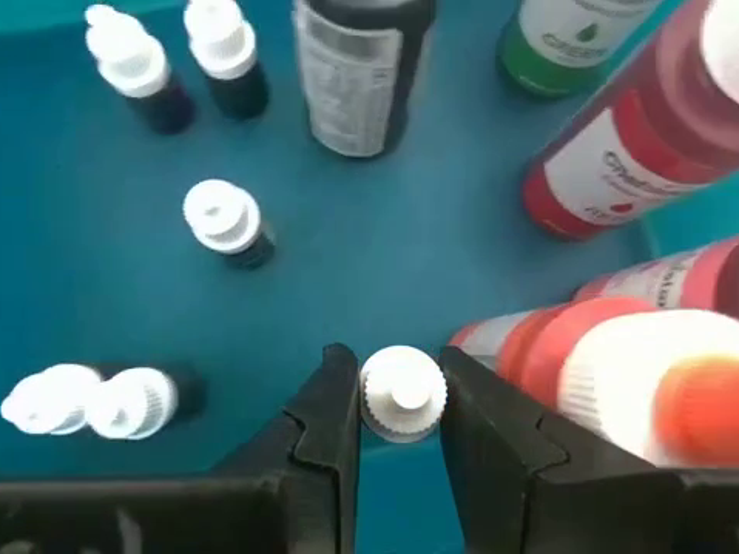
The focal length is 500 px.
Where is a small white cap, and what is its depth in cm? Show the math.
Position in the image: (133, 401)
Opposite edges: (88, 403), (176, 403)
Apparent size = 176 - 88 = 88 px
True size ~ 2.0 cm
Distance from the camera = focal length * true size / apparent size = 500 * 2.0 / 88 = 11.4 cm
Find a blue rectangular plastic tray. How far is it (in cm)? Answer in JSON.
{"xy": [36, 267], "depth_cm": 16.5}
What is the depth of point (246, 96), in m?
0.157
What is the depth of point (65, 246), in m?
0.166
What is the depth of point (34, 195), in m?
0.168
